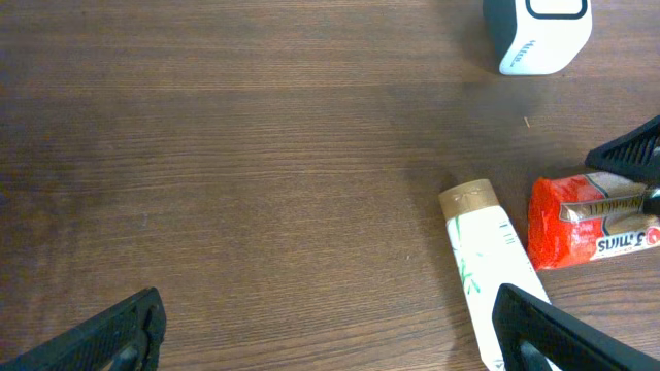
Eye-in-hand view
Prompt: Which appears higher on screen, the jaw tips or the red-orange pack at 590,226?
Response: The red-orange pack at 590,226.

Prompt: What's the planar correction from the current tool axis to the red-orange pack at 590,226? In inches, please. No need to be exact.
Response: Right: 8 in and down: 3 in.

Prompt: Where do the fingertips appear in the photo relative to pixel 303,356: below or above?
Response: Above.

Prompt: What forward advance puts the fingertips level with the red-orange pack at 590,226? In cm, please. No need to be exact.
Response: 16 cm.

